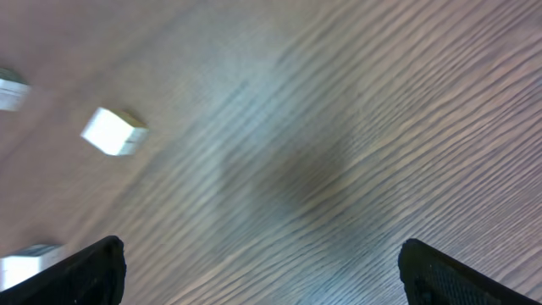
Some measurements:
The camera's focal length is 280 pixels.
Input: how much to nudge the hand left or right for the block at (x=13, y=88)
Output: Left 23.9 cm
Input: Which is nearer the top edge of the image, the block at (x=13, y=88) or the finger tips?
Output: The block at (x=13, y=88)
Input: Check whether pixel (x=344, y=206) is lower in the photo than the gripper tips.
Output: No
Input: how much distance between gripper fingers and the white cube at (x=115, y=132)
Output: About 19.7 cm
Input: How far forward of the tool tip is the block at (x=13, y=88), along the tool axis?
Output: About 18.2 cm
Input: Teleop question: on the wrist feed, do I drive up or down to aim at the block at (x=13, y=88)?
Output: Up
